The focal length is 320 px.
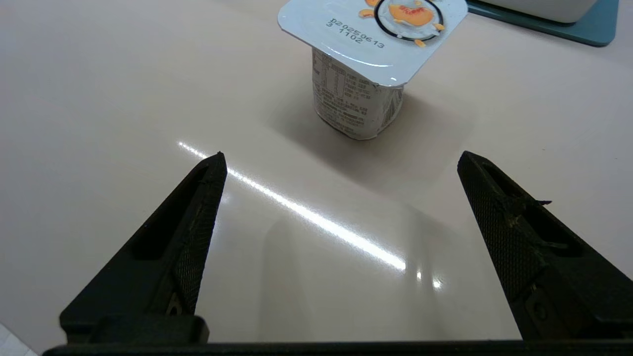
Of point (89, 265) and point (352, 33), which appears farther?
point (89, 265)

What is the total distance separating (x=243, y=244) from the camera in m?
0.159

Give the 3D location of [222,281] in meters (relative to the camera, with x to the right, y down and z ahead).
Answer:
(-0.045, 0.047, 0.152)

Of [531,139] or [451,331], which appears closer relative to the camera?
[451,331]

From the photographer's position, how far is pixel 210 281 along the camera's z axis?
0.498ft

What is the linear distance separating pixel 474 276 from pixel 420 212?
37mm

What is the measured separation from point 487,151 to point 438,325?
9.5 centimetres

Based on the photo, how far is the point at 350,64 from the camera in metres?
0.128

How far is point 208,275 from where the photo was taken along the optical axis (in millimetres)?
153

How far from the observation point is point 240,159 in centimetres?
17.9

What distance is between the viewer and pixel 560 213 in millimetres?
160

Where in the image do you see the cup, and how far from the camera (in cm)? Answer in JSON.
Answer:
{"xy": [356, 103], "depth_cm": 15.2}

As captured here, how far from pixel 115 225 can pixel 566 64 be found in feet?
0.917

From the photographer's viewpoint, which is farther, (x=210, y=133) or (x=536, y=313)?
(x=210, y=133)

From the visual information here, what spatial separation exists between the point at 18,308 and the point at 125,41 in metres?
0.171

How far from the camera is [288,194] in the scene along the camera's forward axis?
16.9 centimetres

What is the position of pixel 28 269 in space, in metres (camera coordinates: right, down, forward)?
(-0.141, 0.044, 0.157)

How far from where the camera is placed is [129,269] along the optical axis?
0.235 feet
